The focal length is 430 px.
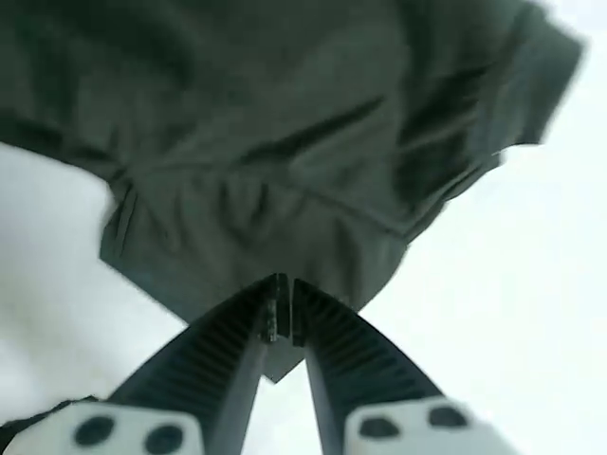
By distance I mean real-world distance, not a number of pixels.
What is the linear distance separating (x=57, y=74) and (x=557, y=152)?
222 millimetres

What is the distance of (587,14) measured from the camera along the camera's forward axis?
0.175 m

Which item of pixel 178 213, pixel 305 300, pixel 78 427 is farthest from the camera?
pixel 178 213

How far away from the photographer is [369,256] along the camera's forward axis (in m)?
0.207

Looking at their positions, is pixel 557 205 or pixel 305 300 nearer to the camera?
pixel 305 300

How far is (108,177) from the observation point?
19.8 centimetres

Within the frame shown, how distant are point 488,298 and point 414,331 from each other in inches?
1.68

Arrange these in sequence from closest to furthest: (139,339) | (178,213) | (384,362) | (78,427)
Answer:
(78,427), (384,362), (178,213), (139,339)

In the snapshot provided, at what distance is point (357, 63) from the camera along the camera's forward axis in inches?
7.09

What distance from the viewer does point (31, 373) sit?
0.799ft

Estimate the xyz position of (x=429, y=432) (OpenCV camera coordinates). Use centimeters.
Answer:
(1.9, 3.4, 7.1)

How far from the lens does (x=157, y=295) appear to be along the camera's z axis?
22.1 cm

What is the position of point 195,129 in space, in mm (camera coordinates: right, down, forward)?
(-51, -43, 187)

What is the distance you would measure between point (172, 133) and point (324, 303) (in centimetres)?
11.2

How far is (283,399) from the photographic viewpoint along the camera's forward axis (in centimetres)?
25.2

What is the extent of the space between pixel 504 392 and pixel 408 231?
0.406 feet

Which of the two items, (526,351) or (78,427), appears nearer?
(78,427)

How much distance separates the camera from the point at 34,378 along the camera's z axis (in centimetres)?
24.5

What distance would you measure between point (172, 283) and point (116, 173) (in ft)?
0.198

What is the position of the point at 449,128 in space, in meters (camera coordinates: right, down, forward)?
(0.059, -0.043, 0.185)

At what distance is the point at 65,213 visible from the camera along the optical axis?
0.207 meters

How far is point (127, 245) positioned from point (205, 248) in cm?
4.0

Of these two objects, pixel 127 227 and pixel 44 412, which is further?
pixel 44 412
